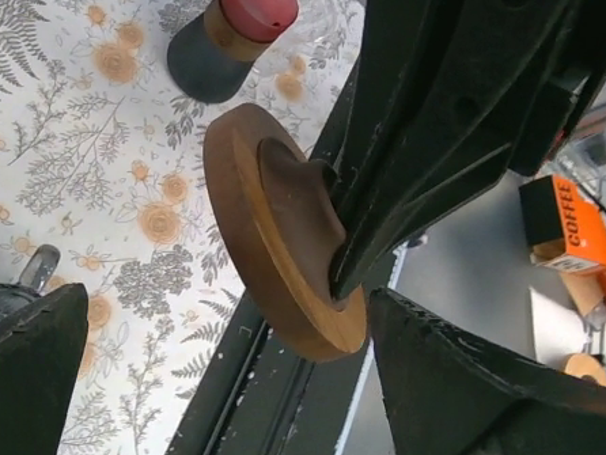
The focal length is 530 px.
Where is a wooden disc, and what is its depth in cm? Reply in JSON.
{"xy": [281, 232], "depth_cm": 16.9}
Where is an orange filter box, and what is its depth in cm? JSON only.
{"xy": [565, 230], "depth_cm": 76.8}
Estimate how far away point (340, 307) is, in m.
0.19
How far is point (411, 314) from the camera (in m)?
0.12
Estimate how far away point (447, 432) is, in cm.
9.3
